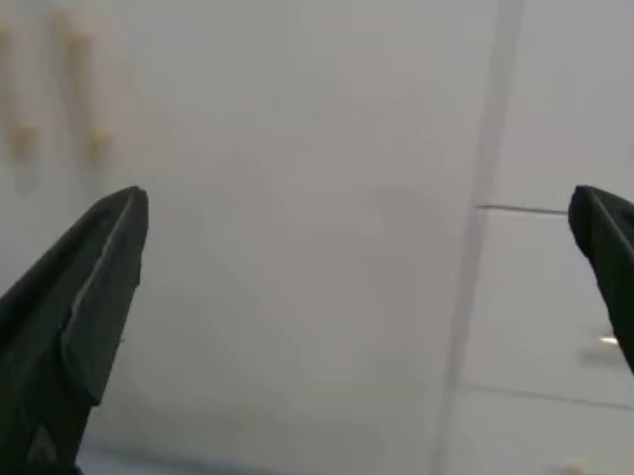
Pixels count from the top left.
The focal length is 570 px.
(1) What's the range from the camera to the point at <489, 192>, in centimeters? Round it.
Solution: Approx. 51 centimeters
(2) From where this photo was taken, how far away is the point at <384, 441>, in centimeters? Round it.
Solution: Approx. 75 centimeters
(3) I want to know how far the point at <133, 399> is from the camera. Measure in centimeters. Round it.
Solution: Approx. 79 centimeters
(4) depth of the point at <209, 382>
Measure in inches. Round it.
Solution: Approx. 29 inches
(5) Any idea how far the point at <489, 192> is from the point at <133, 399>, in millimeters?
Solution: Approx. 560 millimeters
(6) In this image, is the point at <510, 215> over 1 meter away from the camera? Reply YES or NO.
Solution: NO
